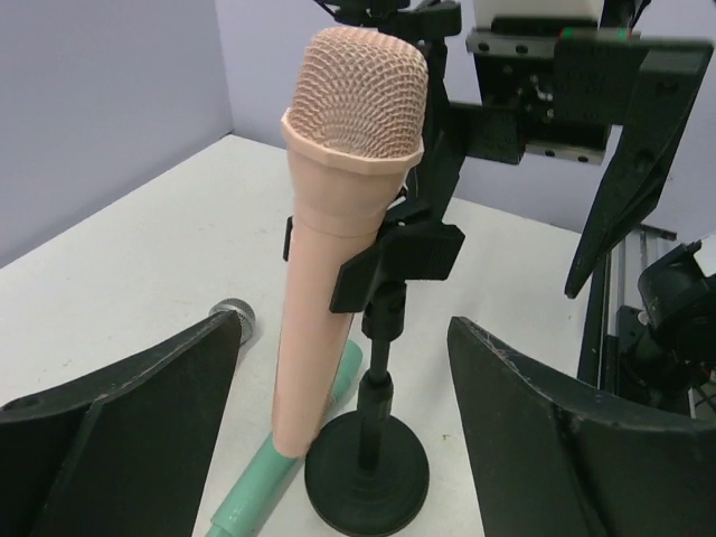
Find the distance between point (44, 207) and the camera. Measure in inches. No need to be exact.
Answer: 24
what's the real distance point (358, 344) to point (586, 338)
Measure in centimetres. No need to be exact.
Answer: 27
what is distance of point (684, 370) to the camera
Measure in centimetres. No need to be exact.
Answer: 43
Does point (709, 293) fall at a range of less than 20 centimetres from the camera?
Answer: No
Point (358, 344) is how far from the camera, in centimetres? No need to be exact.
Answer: 50
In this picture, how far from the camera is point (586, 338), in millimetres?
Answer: 520
